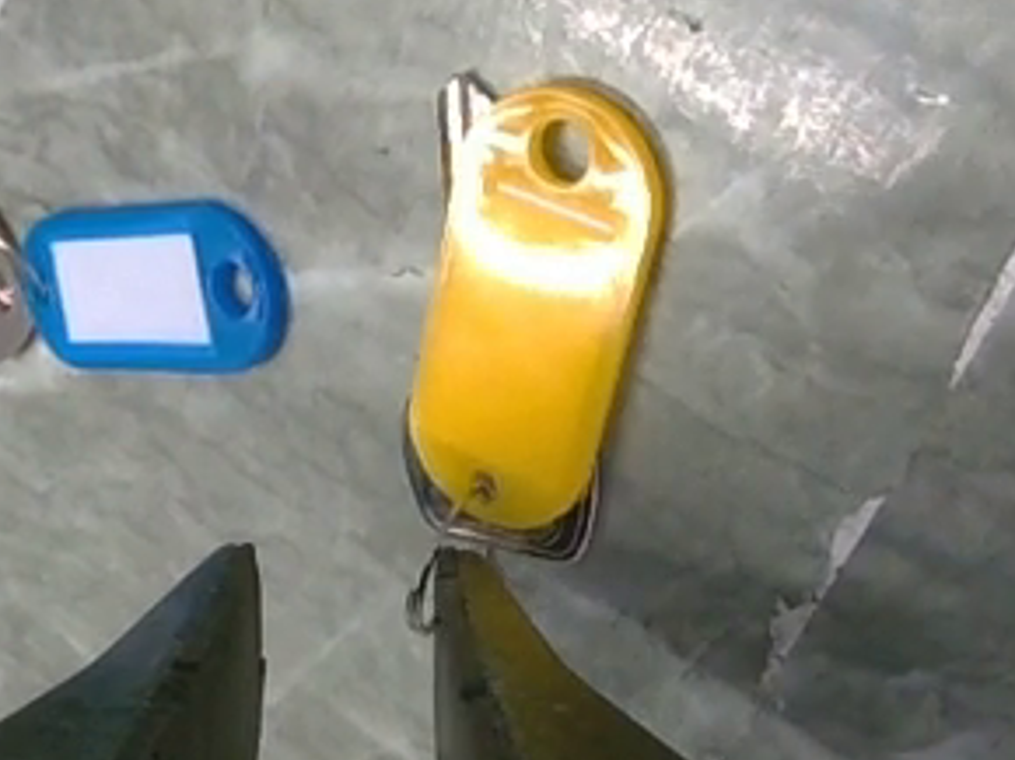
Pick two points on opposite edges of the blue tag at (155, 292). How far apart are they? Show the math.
Physical size ~ 2.2 cm
Edges: (150, 204), (161, 368)
Size in the image = sqrt((161 - 150)**2 + (368 - 204)**2) = 164 px
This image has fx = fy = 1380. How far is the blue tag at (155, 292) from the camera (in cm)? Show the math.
Depth = focal length * physical size / size in the image = 1380 * 2.2 / 164 = 18.5 cm
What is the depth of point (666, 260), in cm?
13.3
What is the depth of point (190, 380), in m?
0.188
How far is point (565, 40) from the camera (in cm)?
13.1
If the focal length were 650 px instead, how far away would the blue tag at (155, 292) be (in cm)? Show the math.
Depth = focal length * physical size / size in the image = 650 * 2.2 / 164 = 8.7 cm
